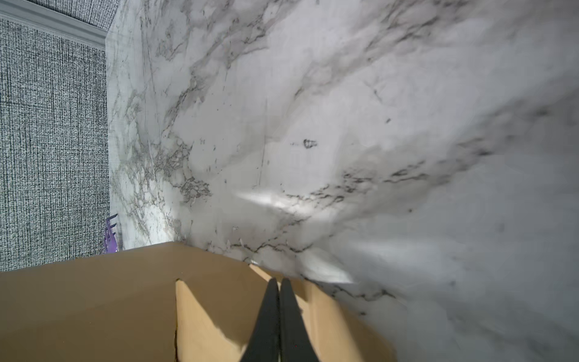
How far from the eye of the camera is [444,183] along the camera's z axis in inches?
2.97

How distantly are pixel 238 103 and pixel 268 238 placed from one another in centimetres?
9.4

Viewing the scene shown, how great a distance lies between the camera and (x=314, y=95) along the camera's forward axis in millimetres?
108

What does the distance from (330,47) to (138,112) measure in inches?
14.03

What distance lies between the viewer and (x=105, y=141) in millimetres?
582

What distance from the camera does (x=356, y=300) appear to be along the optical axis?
0.327 feet

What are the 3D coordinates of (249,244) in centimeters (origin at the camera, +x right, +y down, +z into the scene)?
(-3.0, 4.3, 15.0)

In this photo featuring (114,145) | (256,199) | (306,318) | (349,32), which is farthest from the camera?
(114,145)

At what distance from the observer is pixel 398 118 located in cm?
8.4

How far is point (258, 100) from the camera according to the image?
13.7 centimetres

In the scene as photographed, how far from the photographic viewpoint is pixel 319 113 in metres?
0.107

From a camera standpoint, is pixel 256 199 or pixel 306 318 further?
pixel 256 199

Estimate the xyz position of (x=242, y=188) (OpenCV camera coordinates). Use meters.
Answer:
(-0.035, 0.005, 0.153)

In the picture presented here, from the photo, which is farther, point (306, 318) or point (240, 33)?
point (240, 33)

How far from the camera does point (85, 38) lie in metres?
0.517

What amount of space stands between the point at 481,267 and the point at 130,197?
0.481m

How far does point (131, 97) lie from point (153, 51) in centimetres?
13.1

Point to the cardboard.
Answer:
(92,308)
